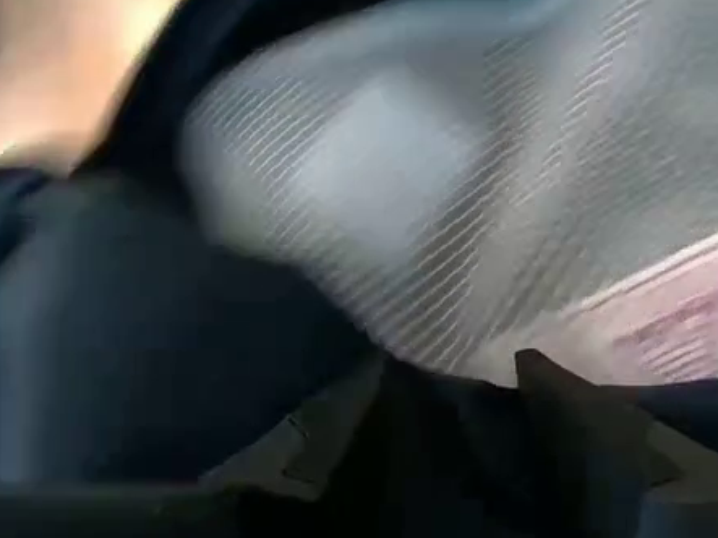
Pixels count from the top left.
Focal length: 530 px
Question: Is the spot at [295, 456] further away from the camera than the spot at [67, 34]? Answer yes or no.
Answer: No

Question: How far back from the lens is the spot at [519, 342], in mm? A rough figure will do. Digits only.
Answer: 112

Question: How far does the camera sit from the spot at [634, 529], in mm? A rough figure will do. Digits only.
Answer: 58

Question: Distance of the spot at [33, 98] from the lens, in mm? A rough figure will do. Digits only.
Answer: 195

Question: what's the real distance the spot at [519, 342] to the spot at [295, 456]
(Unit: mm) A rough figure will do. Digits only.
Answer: 65

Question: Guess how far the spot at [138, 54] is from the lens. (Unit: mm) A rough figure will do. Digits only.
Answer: 183

